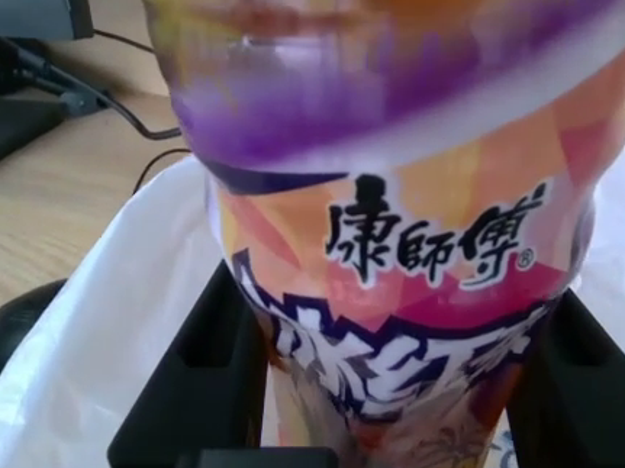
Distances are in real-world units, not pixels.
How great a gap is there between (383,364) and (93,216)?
0.971 ft

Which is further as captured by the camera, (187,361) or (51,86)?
(51,86)

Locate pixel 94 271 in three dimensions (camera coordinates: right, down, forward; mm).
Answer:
(-52, 9, 119)

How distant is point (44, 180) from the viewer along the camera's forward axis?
1.209ft

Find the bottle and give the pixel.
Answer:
(418,200)

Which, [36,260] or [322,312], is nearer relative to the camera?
[322,312]

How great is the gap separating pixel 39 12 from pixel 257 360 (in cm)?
28.2

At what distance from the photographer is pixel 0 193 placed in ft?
1.17

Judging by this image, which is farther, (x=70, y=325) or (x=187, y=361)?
(x=70, y=325)

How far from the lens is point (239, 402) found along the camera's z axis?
0.254ft

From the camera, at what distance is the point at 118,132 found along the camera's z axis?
0.43 metres

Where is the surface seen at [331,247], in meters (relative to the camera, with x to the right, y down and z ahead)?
(0.003, 0.002, 0.063)

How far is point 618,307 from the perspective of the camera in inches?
7.22

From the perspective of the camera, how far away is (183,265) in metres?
0.14

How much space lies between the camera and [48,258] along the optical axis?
29.1cm

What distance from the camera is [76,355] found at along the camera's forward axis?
11.7cm

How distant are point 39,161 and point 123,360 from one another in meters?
0.32

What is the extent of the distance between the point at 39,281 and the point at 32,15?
0.496 feet
